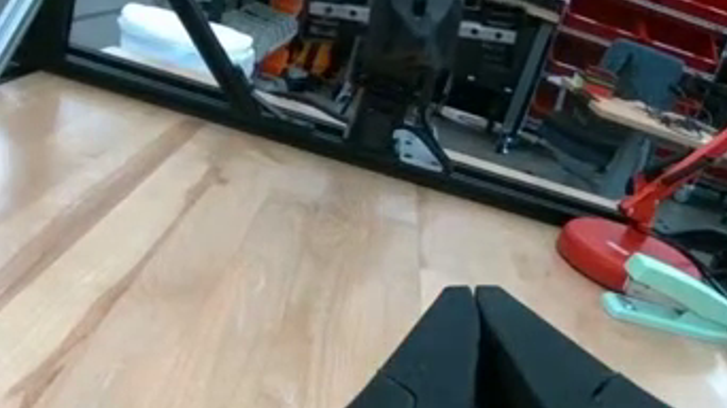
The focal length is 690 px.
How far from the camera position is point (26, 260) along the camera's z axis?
1.378 ft

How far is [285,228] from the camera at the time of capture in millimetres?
562

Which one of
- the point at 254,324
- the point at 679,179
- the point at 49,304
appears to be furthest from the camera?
the point at 679,179

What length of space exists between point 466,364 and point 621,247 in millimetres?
645

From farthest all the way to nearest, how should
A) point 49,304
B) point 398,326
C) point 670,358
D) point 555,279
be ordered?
1. point 555,279
2. point 670,358
3. point 398,326
4. point 49,304

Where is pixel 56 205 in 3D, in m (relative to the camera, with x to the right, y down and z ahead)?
(-0.212, 0.001, 0.489)

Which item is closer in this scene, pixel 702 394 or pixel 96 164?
pixel 702 394

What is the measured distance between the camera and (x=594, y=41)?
408.6 centimetres

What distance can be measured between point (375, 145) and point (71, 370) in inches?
18.33

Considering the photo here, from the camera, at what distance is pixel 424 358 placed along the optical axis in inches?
3.09

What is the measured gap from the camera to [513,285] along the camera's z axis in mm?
584

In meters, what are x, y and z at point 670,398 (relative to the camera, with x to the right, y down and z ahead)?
(0.222, 0.141, 0.484)

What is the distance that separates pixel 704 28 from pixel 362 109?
4.031 meters

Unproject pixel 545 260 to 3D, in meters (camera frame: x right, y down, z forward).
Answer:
(0.178, 0.055, 0.661)

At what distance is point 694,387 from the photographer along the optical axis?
50.6 centimetres

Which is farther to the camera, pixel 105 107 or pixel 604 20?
pixel 604 20

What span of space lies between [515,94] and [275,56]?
1408 mm

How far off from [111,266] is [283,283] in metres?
0.111

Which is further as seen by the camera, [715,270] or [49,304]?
[715,270]

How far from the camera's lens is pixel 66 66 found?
0.740 m

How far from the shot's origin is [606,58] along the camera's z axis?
3.428 meters

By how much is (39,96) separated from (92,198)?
0.213m

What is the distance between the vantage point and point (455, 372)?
0.244ft
